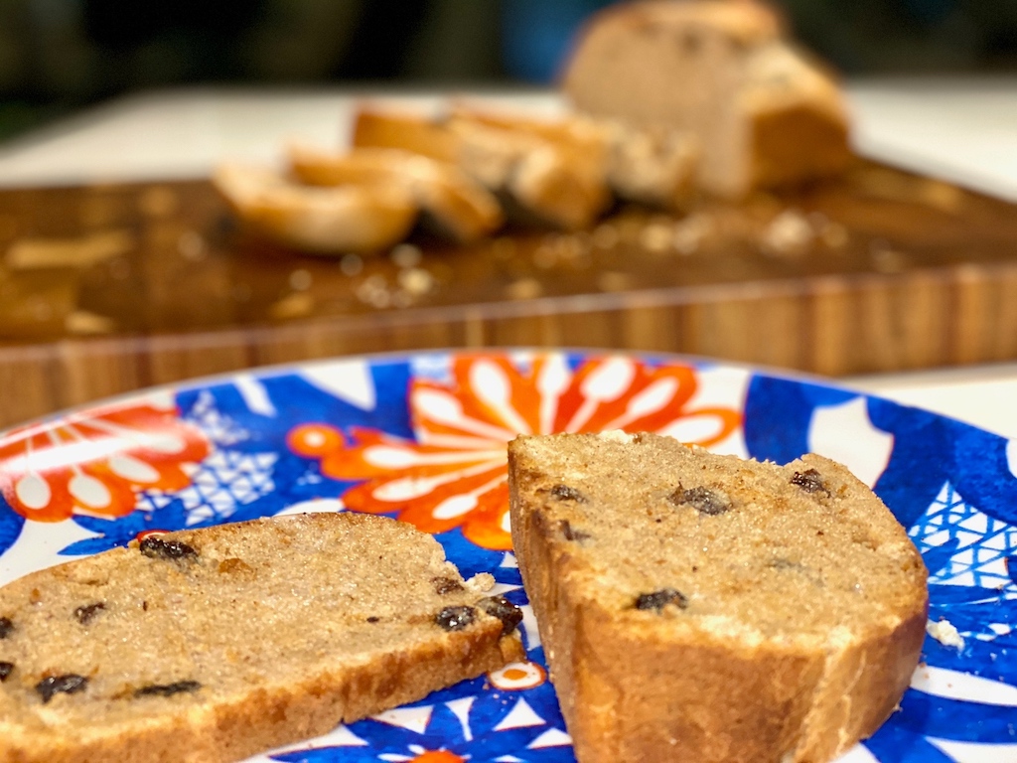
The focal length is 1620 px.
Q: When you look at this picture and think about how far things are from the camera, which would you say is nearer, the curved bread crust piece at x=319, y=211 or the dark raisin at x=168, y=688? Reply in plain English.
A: Looking at the curved bread crust piece at x=319, y=211 and the dark raisin at x=168, y=688, what sits nearer the lens is the dark raisin.
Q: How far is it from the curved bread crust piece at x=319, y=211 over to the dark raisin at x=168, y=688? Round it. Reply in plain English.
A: A string stretched from the curved bread crust piece at x=319, y=211 to the dark raisin at x=168, y=688 would measure 28 cm.
